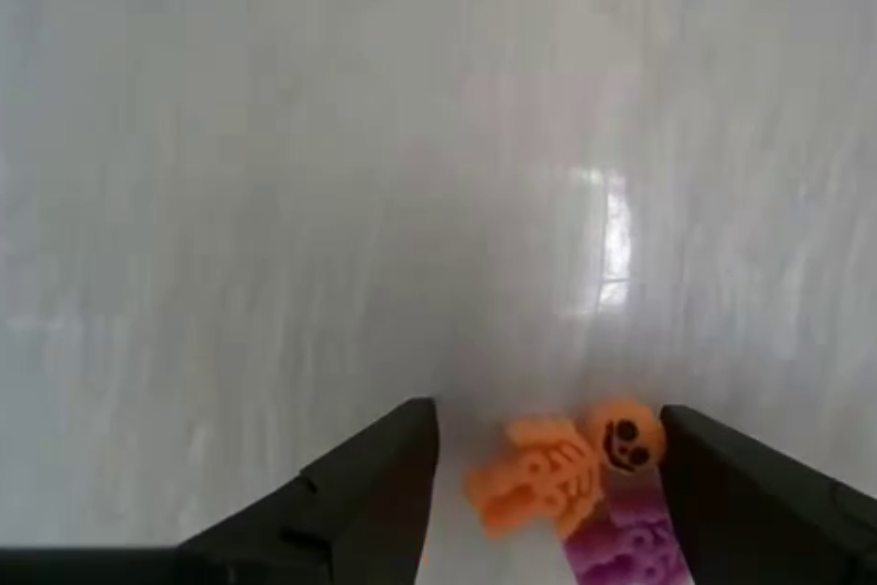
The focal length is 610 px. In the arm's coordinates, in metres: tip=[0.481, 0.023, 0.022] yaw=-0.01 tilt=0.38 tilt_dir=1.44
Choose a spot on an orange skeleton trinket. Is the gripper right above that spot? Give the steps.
Orange skeleton trinket: at (556, 476)
Spot straight below the gripper: (548, 428)
Offset right in the image ~ 0.000 m
Offset up in the image ~ -0.007 m
Image right, in the arm's axes = (cos(yaw), sin(yaw)) = (cos(-0.01), sin(-0.01)) = (1.000, -0.010)
Image up, in the arm's axes = (-sin(yaw), cos(yaw)) = (0.010, 1.000)
Move = offset right * image right + offset up * image up = 0.000 * (1.000, -0.010) + (-0.007) * (0.010, 1.000) = (0.000, -0.007) m
Target = tip + move = (0.481, 0.023) + (0.000, -0.007) = (0.481, 0.016) m
Length of the move = sqrt(0.000**2 + (-0.007)**2) = 0.007 m
Lined up (within 0.02 m)? 0.007 < 0.02, so yes
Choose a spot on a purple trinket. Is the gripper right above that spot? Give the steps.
Purple trinket: at (625, 552)
Spot straight below the gripper: (548, 428)
Offset right in the image ~ 0.012 m
Offset up in the image ~ -0.021 m
Image right, in the arm's axes = (cos(yaw), sin(yaw)) = (cos(-0.01), sin(-0.01)) = (1.000, -0.010)
Image up, in the arm's axes = (-sin(yaw), cos(yaw)) = (0.010, 1.000)
Move = offset right * image right + offset up * image up = 0.012 * (1.000, -0.010) + (-0.021) * (0.010, 1.000) = (0.012, -0.021) m
Target = tip + move = (0.481, 0.023) + (0.012, -0.021) = (0.493, 0.002) m
Length of the move = sqrt(0.012**2 + (-0.021)**2) = 0.024 m
Lined up (within 0.02 m)? 0.024 >= 0.02, so no
